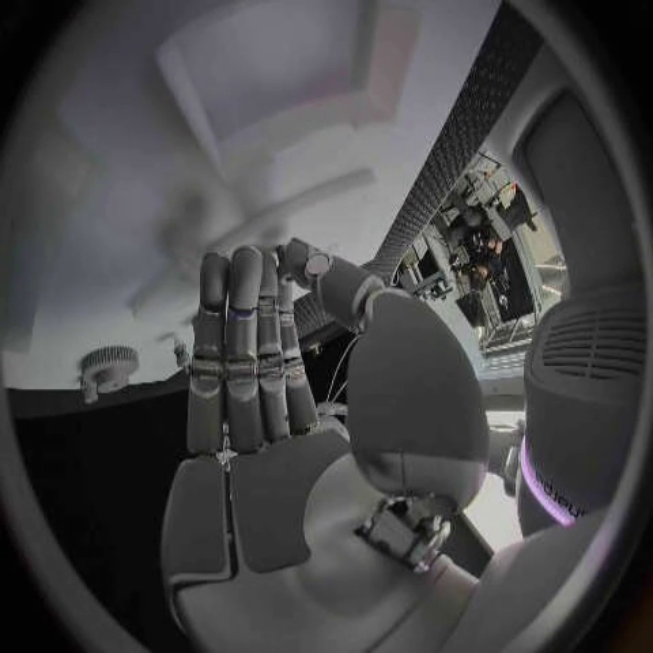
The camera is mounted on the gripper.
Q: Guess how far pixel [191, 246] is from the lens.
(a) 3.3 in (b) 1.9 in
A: (a) 3.3 in
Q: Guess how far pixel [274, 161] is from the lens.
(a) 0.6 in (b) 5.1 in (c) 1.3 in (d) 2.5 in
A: (d) 2.5 in
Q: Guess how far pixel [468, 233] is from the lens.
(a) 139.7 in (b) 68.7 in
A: (b) 68.7 in
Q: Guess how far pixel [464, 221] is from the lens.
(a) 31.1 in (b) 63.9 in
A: (b) 63.9 in
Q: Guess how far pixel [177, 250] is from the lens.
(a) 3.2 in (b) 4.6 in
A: (a) 3.2 in
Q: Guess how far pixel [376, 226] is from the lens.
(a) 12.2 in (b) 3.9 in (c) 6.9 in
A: (c) 6.9 in
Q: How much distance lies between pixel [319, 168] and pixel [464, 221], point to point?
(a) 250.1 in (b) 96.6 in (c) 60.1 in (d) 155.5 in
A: (b) 96.6 in
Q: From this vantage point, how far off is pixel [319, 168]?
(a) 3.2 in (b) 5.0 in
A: (a) 3.2 in
